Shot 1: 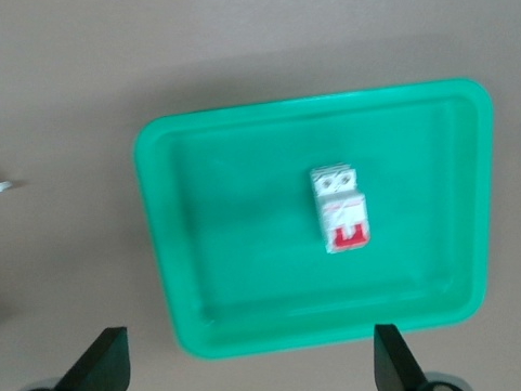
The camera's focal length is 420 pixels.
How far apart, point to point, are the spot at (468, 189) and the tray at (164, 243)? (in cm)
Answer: Looks like 30.7 cm.
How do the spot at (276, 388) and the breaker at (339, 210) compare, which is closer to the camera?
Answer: That's the breaker at (339, 210).
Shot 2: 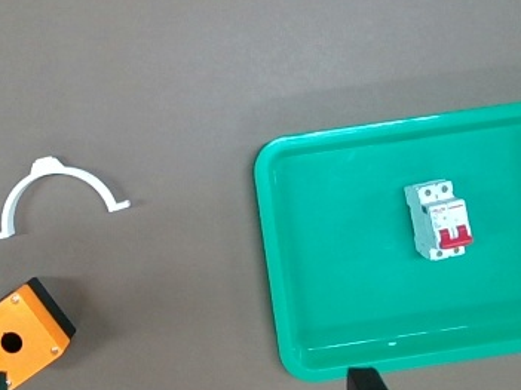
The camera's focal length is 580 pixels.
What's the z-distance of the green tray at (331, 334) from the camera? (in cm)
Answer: The depth is 64.8 cm.
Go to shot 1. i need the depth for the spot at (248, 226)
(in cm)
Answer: 43.7 cm or so.
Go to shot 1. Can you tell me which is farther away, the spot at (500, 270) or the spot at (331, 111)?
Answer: It's the spot at (500, 270).
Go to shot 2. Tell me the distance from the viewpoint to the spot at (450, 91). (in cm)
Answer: 62.8 cm.
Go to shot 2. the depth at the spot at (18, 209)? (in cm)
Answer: The spot at (18, 209) sits about 60.3 cm away.
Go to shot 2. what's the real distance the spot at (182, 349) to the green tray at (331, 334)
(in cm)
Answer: About 16.6 cm.
